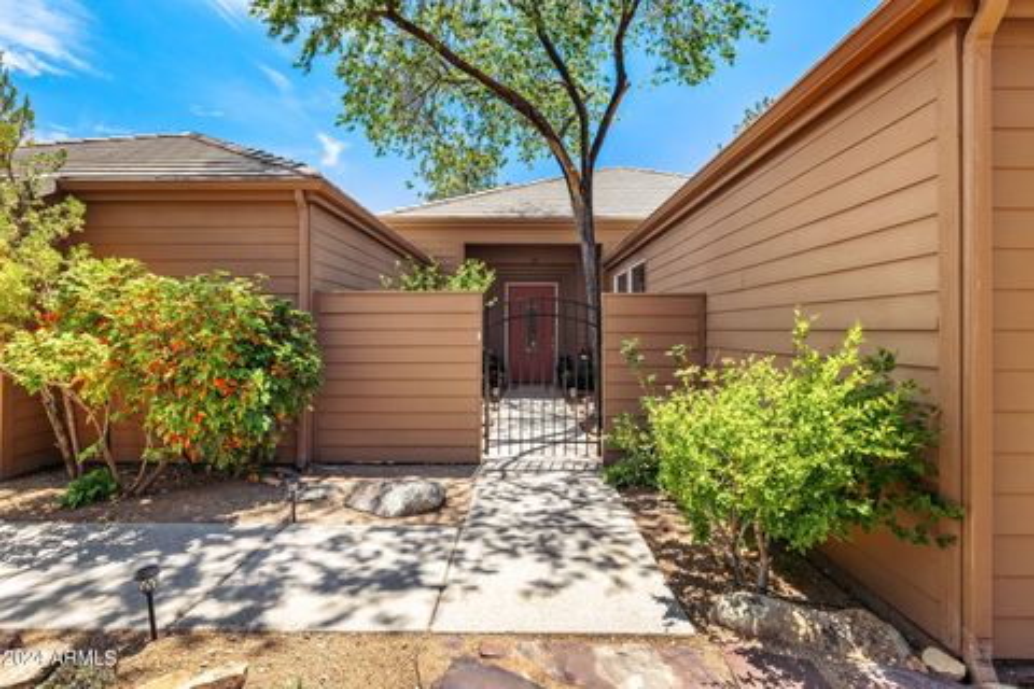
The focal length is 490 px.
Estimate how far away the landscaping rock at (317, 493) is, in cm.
451.6
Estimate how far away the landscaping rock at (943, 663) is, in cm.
218.4
